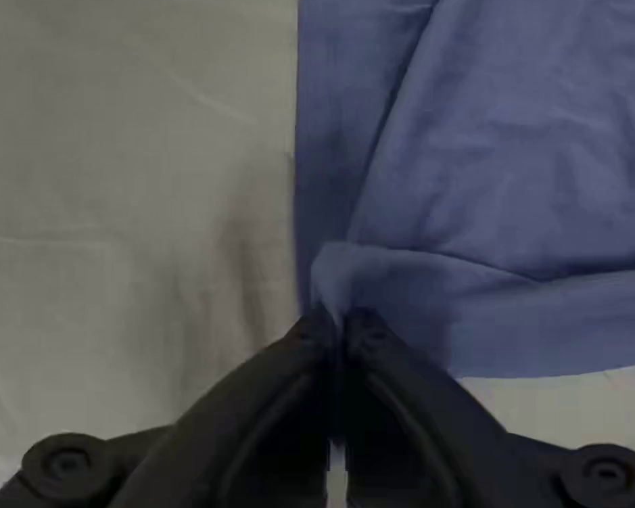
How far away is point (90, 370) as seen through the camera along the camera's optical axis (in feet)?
0.452

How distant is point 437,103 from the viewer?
17.0 cm

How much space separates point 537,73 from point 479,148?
2.88 inches

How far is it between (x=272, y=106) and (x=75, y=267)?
117mm

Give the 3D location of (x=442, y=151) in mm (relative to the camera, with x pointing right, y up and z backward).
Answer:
(58, 46, -167)

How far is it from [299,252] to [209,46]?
0.124 metres

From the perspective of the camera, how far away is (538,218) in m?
0.164

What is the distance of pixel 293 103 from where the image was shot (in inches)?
6.79

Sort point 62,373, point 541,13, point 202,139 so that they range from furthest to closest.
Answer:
point 541,13 → point 202,139 → point 62,373

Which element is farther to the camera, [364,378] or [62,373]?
[62,373]

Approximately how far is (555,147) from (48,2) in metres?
0.352

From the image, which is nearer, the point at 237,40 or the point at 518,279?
the point at 518,279

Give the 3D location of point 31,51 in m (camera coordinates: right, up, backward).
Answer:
(-0.191, 0.115, -0.181)

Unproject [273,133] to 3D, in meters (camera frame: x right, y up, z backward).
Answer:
(-0.021, 0.054, -0.168)

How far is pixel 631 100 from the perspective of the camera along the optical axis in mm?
181

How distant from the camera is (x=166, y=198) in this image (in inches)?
6.20

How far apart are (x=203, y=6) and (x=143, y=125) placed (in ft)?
0.296

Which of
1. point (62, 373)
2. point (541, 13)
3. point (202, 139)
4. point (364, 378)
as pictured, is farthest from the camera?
point (541, 13)

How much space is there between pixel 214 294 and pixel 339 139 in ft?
0.286

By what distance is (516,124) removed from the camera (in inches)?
6.78

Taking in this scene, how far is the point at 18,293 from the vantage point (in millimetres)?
143

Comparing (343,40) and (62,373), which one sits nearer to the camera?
(62,373)

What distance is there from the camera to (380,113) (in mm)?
171
